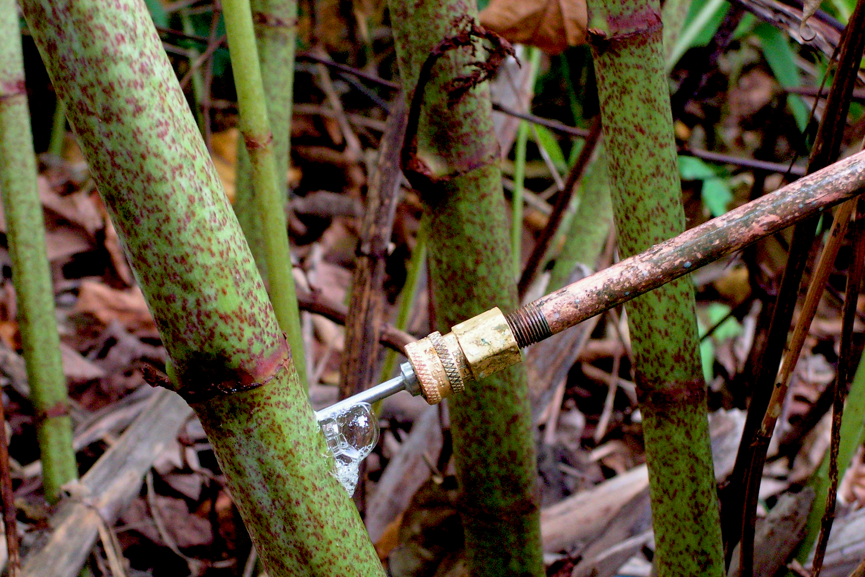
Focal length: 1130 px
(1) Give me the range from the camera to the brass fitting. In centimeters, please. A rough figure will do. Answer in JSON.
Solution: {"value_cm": 30}
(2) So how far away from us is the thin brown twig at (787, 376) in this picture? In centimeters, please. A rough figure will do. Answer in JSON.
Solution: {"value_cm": 35}
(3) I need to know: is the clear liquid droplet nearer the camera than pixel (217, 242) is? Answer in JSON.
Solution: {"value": false}
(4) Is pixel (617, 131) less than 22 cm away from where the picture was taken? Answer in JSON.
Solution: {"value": false}
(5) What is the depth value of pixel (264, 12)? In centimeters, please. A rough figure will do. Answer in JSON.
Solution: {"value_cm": 45}
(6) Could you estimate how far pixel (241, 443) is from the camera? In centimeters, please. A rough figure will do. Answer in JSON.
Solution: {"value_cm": 30}
